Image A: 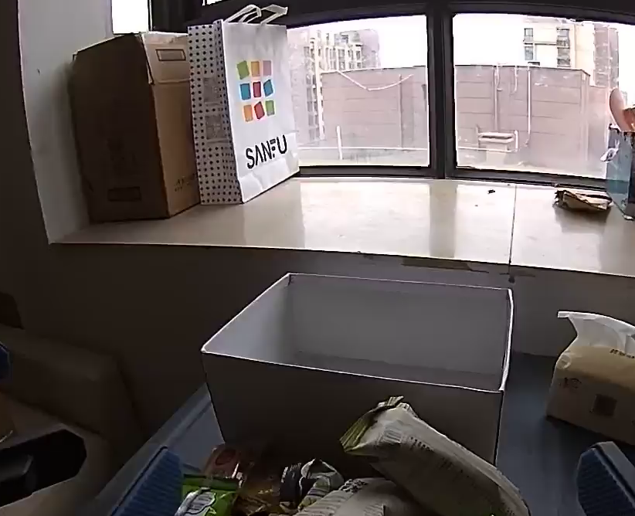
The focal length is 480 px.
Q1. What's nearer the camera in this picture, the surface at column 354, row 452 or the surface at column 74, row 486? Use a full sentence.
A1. Of the surface at column 354, row 452 and the surface at column 74, row 486, the lower depth value goes to the surface at column 354, row 452.

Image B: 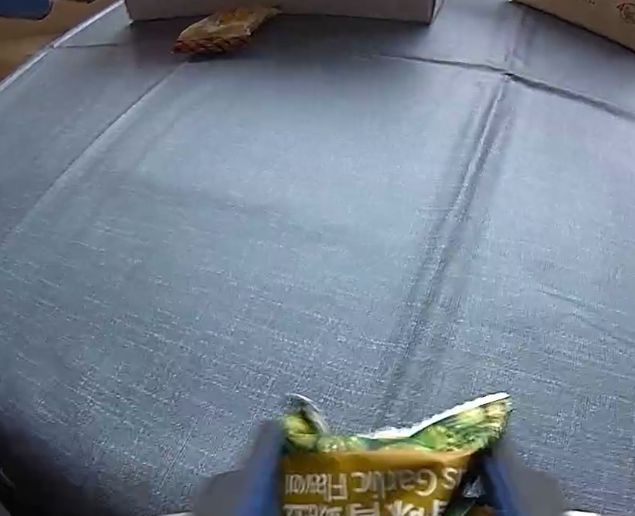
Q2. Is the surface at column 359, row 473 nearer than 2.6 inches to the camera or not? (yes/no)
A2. no

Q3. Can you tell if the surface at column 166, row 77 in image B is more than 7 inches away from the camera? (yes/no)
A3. yes

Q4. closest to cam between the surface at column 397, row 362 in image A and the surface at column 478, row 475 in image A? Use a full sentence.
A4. Between the surface at column 397, row 362 in image A and the surface at column 478, row 475 in image A, the one closer to the camera is the surface at column 478, row 475 in image A.

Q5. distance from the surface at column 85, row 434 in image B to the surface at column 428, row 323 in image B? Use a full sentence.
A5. A string stretched from the surface at column 85, row 434 in image B to the surface at column 428, row 323 in image B would measure 5.0 inches.

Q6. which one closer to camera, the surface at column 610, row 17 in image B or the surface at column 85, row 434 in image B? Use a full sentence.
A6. From the camera's viewpoint, the closer of the surface at column 610, row 17 in image B and the surface at column 85, row 434 in image B is the surface at column 85, row 434 in image B.

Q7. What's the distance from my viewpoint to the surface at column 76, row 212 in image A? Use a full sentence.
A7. The surface at column 76, row 212 in image A appears at a camera distance of 39.3 inches.

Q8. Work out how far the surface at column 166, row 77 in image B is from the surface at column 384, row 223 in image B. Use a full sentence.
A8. Between the surface at column 166, row 77 in image B and the surface at column 384, row 223 in image B, the distance is 8.1 inches.

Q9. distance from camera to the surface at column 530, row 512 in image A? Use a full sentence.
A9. By my estimate, the surface at column 530, row 512 in image A is 13.8 inches from the camera.

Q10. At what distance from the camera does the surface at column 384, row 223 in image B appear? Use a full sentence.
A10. The range from the camera to the surface at column 384, row 223 in image B is 7.5 inches.

